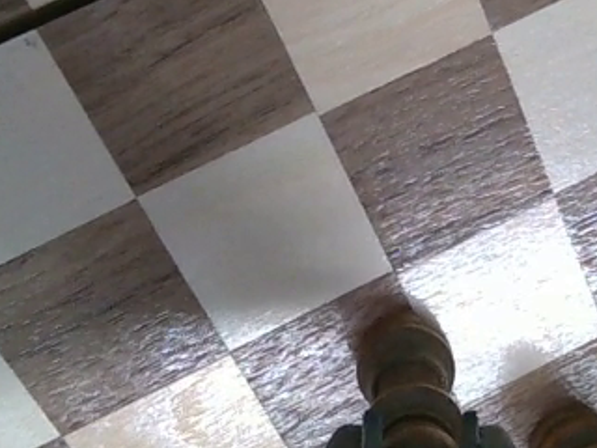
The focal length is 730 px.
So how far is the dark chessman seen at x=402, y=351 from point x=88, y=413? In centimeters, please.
5.3 centimeters
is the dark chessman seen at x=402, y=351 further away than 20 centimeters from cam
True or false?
false
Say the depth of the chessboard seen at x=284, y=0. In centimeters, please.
11.0 centimeters
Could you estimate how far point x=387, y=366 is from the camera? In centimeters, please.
11.7 centimeters
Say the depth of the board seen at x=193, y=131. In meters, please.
0.115 meters
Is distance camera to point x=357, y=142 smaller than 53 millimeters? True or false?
false
